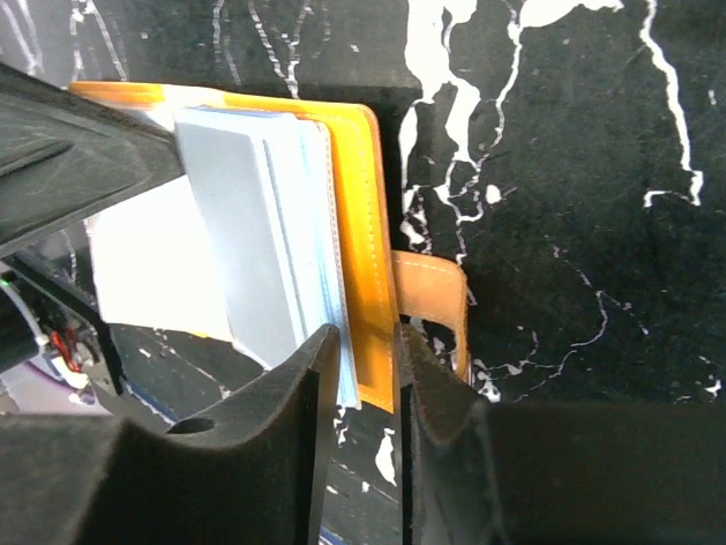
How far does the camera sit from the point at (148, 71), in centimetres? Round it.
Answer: About 18 centimetres
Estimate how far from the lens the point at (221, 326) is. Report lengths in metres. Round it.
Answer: About 0.20 metres
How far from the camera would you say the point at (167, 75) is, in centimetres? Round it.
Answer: About 18 centimetres
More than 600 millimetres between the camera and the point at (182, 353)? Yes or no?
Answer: No
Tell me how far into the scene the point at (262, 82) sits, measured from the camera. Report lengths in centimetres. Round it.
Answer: About 15 centimetres
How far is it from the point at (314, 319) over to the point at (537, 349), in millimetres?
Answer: About 64 millimetres
